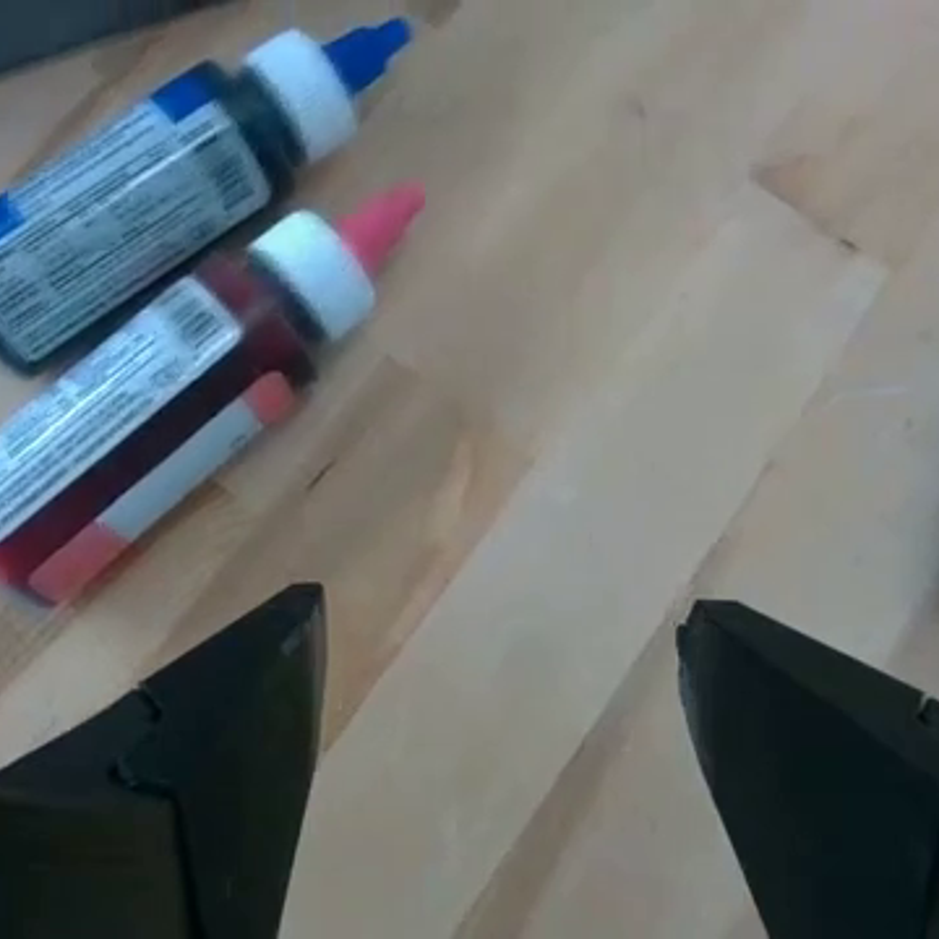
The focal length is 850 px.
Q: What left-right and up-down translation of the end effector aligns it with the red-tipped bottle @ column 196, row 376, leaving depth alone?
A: left by 5.6 centimeters / up by 1.8 centimeters
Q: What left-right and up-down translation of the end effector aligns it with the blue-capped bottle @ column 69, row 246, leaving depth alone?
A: left by 8.4 centimeters / up by 4.1 centimeters
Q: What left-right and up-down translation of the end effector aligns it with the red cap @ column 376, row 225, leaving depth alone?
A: left by 2.3 centimeters / up by 4.4 centimeters
